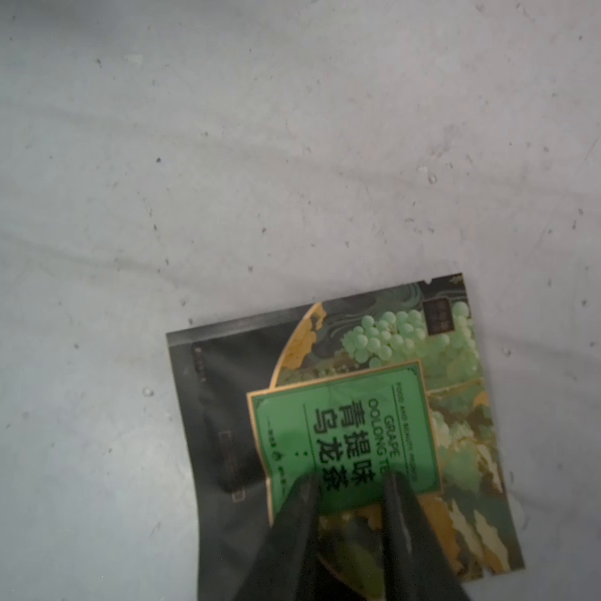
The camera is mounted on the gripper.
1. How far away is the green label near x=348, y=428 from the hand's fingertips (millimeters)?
16 millimeters
